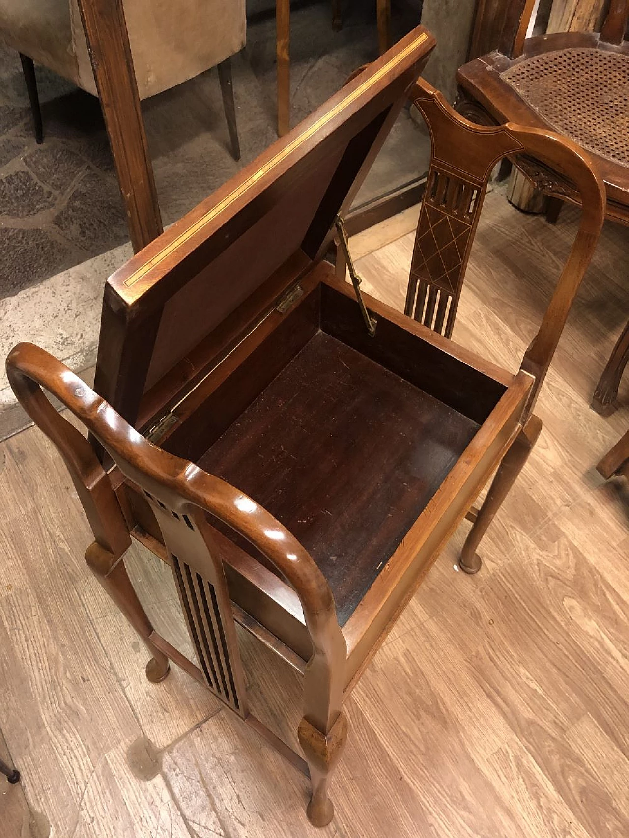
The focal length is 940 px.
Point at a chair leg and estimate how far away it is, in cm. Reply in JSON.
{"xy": [499, 491], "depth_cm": 130.5}
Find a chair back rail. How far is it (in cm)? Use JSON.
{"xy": [185, 531], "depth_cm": 85.6}
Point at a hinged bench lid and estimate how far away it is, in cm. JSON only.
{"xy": [245, 241], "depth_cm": 100.3}
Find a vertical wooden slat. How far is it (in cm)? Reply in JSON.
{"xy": [212, 635], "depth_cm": 106.5}
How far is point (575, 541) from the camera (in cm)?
154.8
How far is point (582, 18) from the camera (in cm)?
171.2
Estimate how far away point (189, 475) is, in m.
0.759
